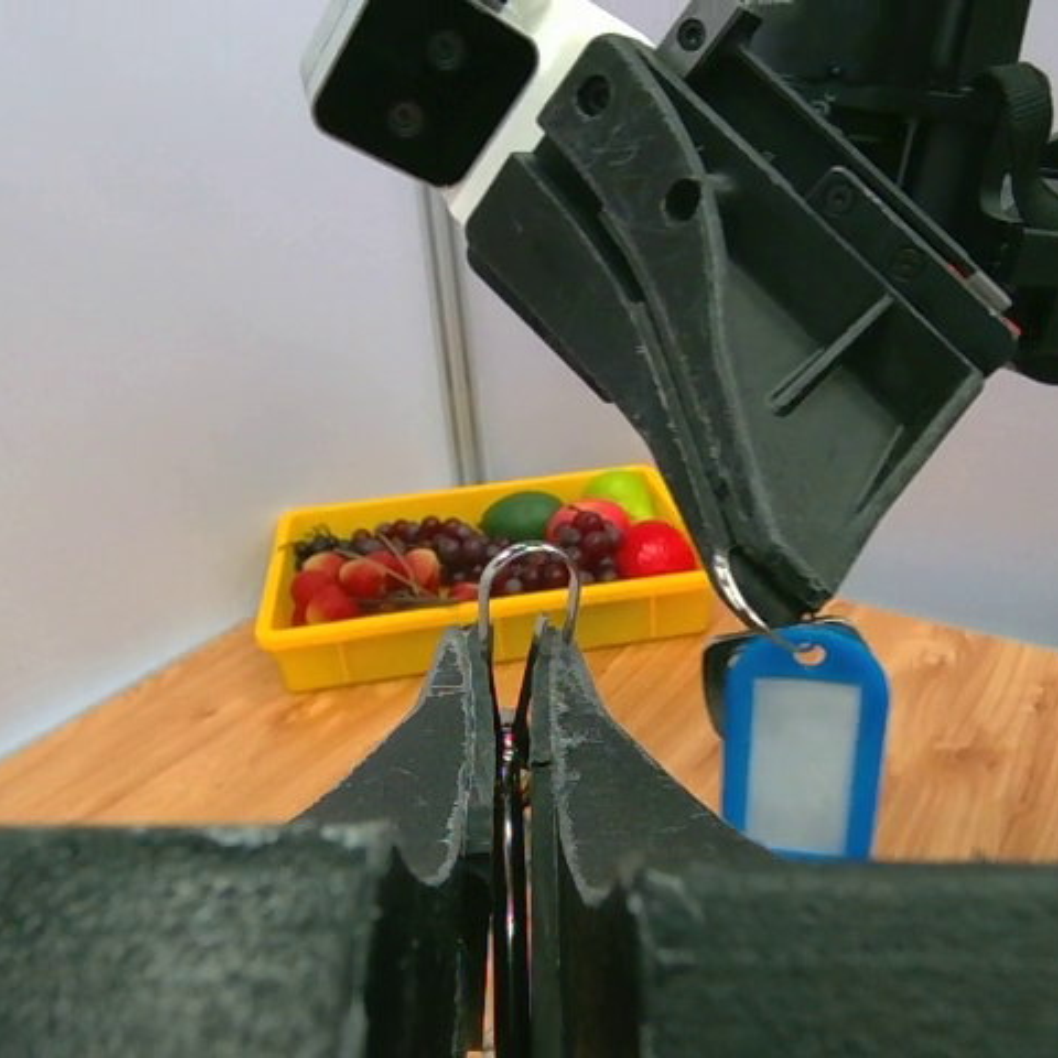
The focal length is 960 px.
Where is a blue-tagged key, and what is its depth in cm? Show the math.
Position in the image: (796, 684)
Opposite edges: (723, 756), (884, 734)
Apparent size = sqrt((884 - 723)^2 + (756 - 734)^2) = 162 px
Physical size: about 2.2 cm
Depth = focal length * physical size / apparent size = 960 * 2.2 / 162 = 13.0 cm
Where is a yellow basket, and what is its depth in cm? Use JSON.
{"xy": [653, 607], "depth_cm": 76.0}
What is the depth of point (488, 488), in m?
0.951
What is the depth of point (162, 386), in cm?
79.7
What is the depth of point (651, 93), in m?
0.176
